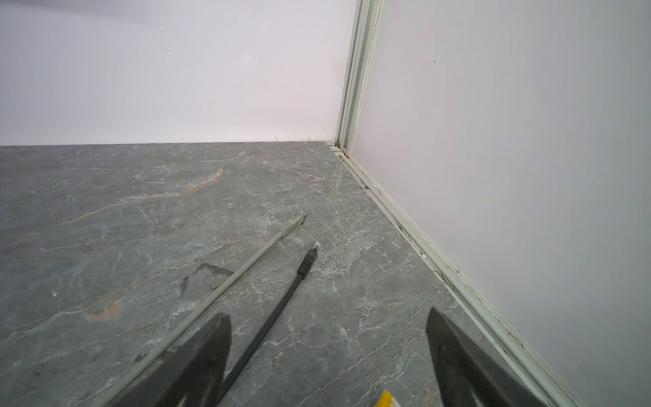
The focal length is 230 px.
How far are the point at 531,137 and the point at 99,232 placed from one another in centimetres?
45.6

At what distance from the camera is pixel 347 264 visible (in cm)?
25.6

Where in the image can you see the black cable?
[278,309]

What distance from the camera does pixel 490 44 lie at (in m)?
0.262

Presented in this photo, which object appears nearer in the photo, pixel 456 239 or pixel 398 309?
pixel 398 309

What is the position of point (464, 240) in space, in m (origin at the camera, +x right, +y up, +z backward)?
(0.183, -0.056, -0.308)

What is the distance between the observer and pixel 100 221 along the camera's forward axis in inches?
9.81

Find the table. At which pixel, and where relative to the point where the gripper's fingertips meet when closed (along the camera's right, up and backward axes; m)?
(141, 211), offset (-0.221, 0.033, -0.176)

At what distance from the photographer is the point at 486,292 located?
0.284 metres

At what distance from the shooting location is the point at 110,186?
0.965 feet

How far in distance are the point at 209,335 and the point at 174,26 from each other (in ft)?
1.470

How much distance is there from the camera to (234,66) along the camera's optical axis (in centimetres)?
41.4

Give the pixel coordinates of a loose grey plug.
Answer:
(295,223)

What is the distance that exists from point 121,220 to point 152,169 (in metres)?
0.108

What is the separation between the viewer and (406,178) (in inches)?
15.62

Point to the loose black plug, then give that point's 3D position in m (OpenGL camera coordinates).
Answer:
(309, 258), at (-0.020, -0.061, -0.238)

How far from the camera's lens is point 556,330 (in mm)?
230

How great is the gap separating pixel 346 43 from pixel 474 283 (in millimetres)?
462

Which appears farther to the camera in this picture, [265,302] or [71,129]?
[71,129]

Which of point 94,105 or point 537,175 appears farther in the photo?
point 94,105

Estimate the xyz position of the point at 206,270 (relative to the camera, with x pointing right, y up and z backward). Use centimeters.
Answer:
(-11.9, -6.8, -22.2)
